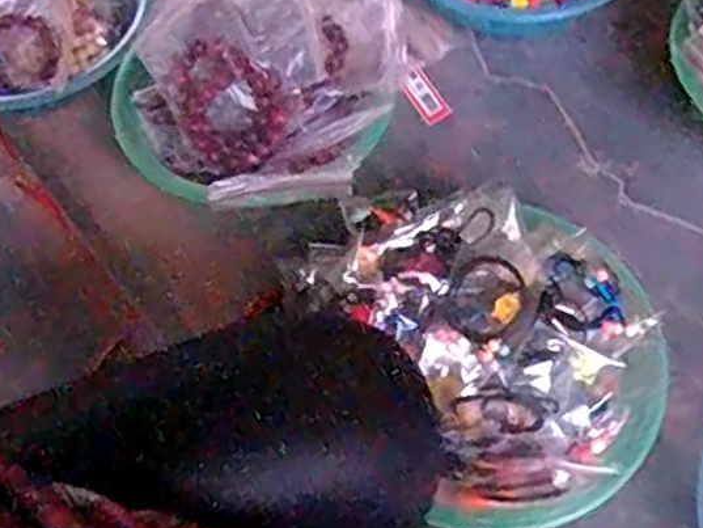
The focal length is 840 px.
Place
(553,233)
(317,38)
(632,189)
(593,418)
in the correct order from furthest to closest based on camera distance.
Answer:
(632,189)
(317,38)
(553,233)
(593,418)

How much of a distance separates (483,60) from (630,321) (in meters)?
0.297

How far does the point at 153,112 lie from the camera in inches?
27.81

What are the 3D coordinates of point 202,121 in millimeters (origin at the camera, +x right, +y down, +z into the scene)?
(-123, -118, 683)

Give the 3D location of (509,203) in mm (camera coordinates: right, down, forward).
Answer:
(112, -43, 596)

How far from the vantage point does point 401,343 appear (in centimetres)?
55.1

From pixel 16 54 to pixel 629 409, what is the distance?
59.2 cm

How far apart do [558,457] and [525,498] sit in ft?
0.104

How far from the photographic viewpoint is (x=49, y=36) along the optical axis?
74.5 cm

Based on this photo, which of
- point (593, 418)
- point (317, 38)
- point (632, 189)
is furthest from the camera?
point (632, 189)

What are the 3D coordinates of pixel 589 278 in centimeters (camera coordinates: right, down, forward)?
(15.9, 0.9, 56.5)

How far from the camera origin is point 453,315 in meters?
0.546

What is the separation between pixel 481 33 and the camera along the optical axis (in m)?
0.748

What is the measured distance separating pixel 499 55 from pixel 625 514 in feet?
1.299

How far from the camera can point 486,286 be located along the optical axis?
551 mm

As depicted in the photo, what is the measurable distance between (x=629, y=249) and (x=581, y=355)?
0.194m

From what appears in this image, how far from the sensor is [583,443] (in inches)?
21.02

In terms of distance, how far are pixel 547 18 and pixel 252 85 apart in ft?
0.915

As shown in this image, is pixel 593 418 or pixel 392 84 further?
pixel 392 84

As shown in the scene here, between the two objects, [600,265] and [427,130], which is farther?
[427,130]

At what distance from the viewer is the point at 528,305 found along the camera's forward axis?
21.40 inches

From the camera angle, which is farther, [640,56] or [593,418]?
[640,56]

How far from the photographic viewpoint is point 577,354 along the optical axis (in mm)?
542
